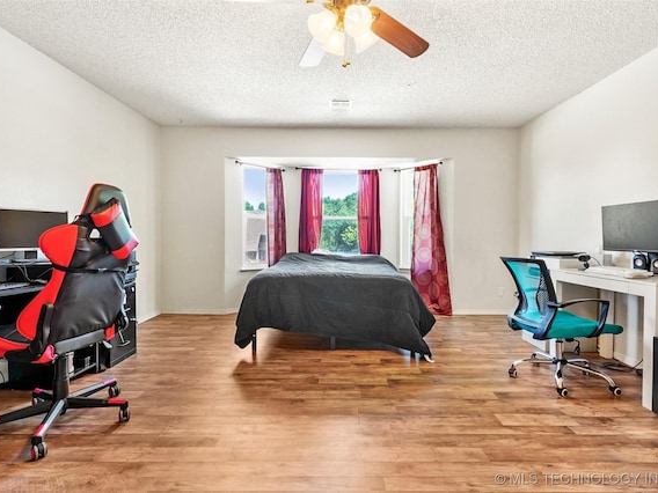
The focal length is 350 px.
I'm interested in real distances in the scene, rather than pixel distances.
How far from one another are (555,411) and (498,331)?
1925 millimetres

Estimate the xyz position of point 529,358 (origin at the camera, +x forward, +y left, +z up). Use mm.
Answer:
(3025, -1746, -970)

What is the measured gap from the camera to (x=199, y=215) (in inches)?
197

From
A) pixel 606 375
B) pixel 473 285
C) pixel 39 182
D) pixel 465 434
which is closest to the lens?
pixel 465 434

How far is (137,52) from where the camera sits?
9.73 feet

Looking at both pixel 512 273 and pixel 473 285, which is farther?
pixel 473 285

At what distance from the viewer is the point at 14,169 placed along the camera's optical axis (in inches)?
108

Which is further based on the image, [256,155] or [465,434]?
[256,155]

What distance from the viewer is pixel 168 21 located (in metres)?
2.53

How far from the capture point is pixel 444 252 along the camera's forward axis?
5.03 meters

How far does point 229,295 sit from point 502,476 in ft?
13.6

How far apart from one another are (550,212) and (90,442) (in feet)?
15.6

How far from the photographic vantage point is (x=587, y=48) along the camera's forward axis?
278 cm

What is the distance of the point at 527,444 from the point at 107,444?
7.19 feet

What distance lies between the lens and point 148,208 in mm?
4686

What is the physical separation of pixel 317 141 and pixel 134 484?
14.0 ft

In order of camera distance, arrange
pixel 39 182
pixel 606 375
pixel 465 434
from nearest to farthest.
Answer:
pixel 465 434
pixel 606 375
pixel 39 182

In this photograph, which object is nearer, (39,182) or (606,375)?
(606,375)

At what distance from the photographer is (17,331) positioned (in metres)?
1.81

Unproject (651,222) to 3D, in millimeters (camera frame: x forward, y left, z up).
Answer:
(2611, -2435, 179)

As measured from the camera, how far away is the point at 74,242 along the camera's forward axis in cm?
167

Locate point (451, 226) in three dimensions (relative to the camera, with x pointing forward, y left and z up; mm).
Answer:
(4992, -1746, 289)

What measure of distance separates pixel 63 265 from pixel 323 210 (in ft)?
13.9
